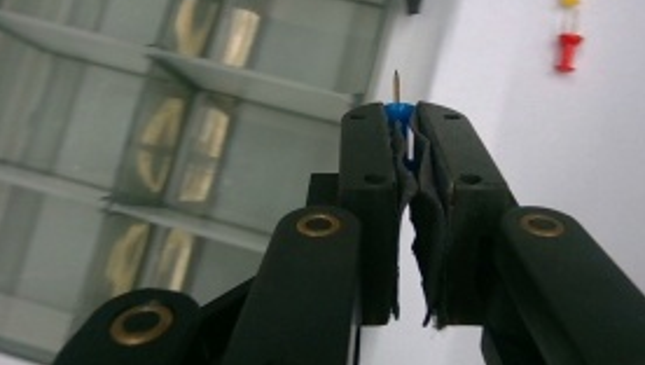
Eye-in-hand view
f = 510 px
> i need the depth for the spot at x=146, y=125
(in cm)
16.3 cm
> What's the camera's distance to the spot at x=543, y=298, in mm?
60 mm
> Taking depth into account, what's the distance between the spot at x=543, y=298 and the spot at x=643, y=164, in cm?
14.8 cm
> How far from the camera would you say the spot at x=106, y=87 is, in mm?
200 mm
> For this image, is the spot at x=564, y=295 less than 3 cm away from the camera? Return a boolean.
False
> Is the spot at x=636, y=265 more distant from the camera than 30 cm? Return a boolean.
False
